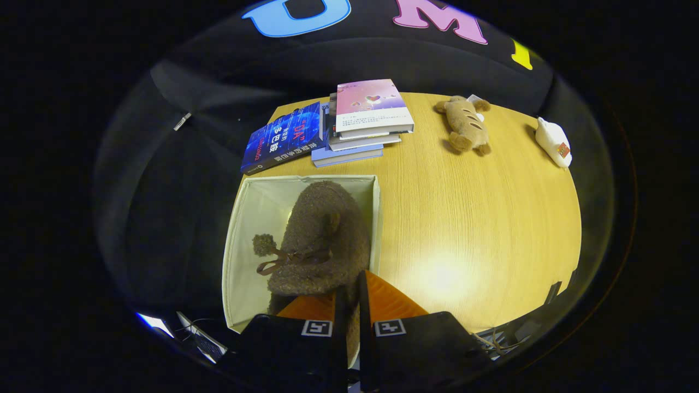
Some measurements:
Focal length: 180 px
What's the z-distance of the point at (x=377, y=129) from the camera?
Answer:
33.6 cm.
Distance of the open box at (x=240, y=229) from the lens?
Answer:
23.8 cm.
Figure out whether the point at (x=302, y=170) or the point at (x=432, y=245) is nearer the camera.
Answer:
The point at (x=432, y=245).
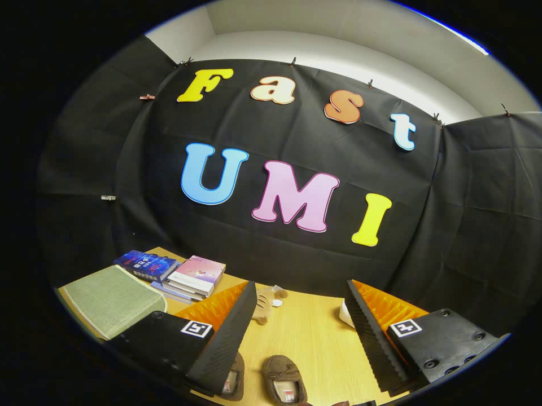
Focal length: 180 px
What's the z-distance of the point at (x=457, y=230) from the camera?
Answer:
59.1 cm.
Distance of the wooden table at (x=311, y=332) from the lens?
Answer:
45.6 cm.
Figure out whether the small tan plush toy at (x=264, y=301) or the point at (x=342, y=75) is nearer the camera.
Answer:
The small tan plush toy at (x=264, y=301).
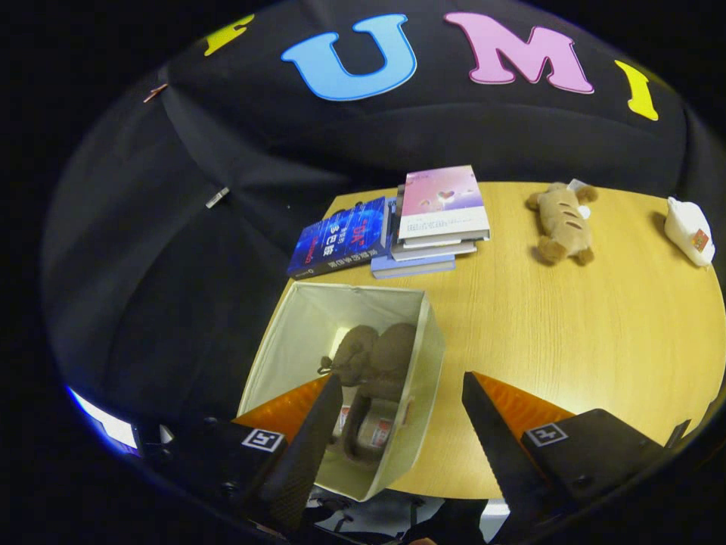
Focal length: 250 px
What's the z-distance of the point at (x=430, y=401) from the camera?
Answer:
30.1 cm.
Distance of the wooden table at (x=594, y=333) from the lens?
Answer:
25.1 cm.
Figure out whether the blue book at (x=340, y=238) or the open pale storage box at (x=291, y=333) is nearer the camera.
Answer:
The open pale storage box.
